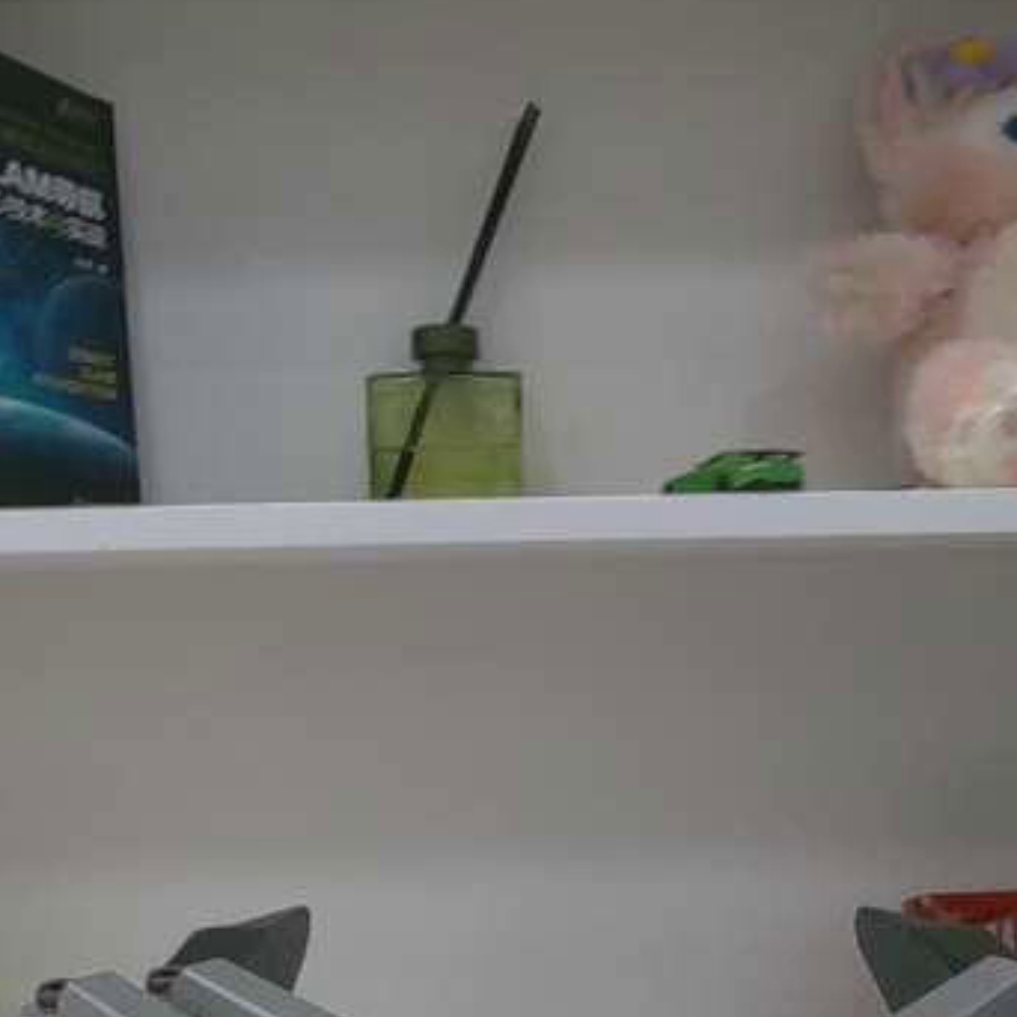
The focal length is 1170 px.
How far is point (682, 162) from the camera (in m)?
0.697
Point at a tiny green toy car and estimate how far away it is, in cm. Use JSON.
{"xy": [753, 468], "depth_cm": 51.2}
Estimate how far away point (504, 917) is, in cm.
72.4
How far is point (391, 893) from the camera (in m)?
0.723
